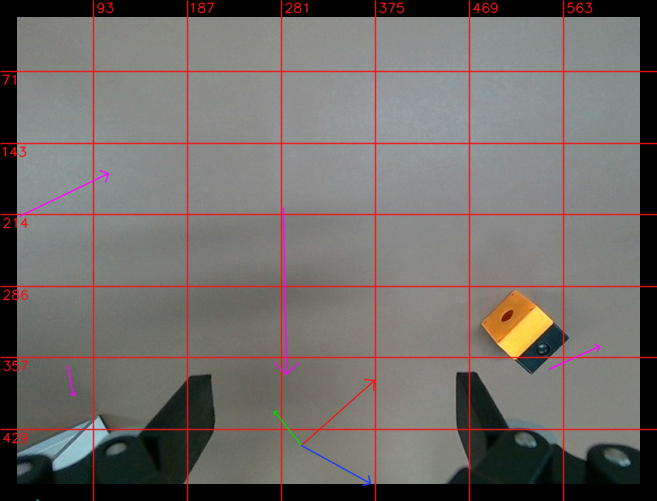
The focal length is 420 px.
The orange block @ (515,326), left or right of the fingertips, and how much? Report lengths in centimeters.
Right 21.3 centimetres
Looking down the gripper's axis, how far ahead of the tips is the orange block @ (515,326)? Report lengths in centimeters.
36.0 centimetres
